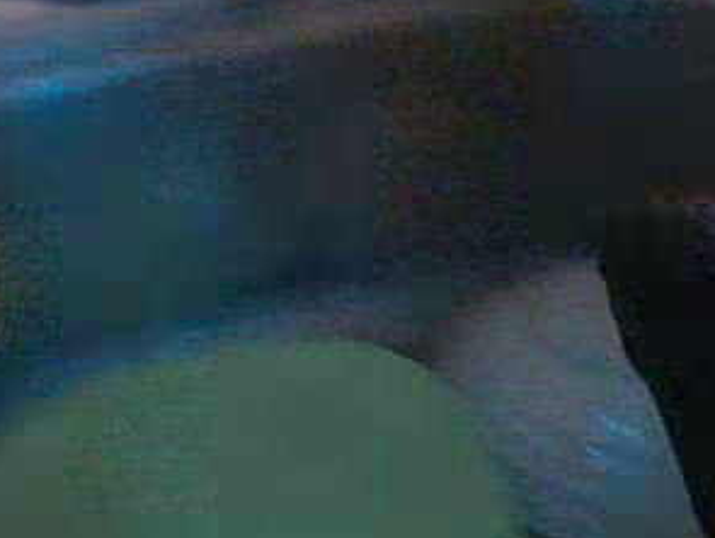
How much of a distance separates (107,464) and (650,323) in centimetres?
35.7

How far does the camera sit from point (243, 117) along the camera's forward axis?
43.8 centimetres

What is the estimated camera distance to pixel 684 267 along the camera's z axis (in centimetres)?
9.5

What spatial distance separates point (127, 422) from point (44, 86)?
155mm

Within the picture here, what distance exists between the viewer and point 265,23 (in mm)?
438

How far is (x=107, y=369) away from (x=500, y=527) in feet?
0.613

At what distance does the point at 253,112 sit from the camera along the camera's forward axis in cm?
43.8

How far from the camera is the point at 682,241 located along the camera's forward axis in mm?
96

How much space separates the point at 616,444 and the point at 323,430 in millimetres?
122

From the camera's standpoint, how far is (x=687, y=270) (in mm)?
95

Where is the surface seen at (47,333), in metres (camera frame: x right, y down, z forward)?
(-0.142, 0.030, 0.436)

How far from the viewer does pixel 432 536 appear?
15.88 inches

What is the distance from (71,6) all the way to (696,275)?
411mm

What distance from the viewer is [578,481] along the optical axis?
432 millimetres

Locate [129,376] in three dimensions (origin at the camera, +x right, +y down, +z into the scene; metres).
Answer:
(-0.109, 0.051, 0.460)

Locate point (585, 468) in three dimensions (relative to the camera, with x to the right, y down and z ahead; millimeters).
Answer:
(91, 82, 432)

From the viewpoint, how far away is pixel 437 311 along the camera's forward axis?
1.699 ft
